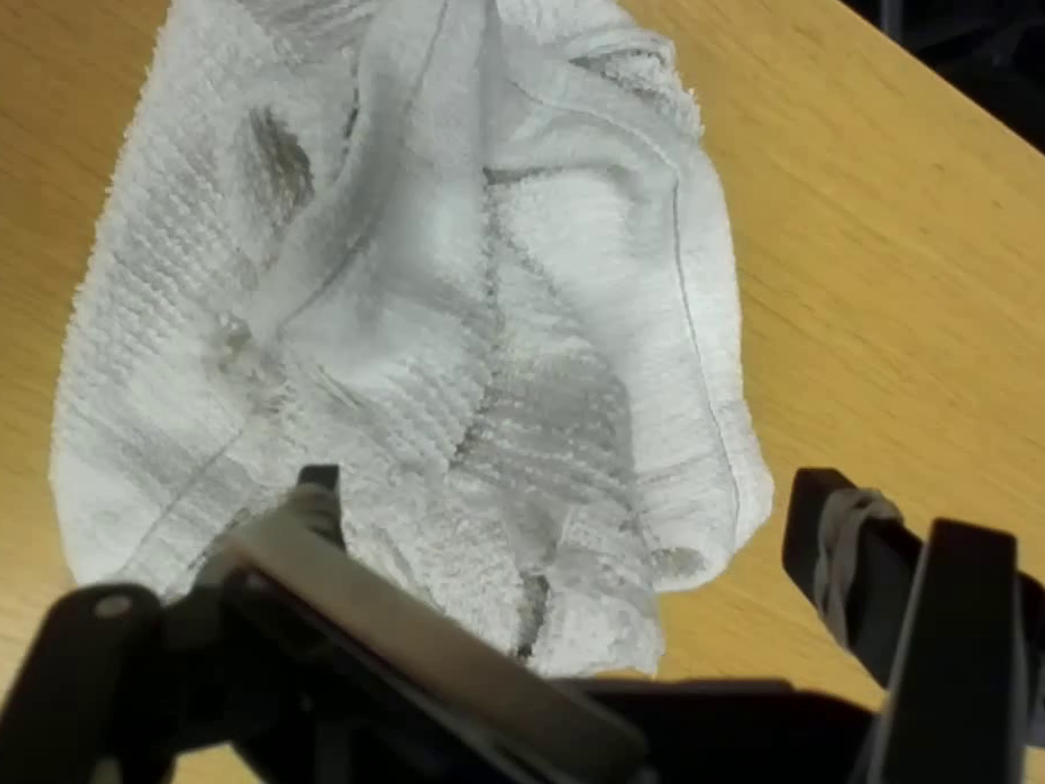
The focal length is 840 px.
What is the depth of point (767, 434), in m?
0.275
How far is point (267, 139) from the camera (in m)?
0.213
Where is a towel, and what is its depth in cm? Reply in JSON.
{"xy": [408, 291], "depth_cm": 19.7}
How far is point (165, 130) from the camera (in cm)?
21.7
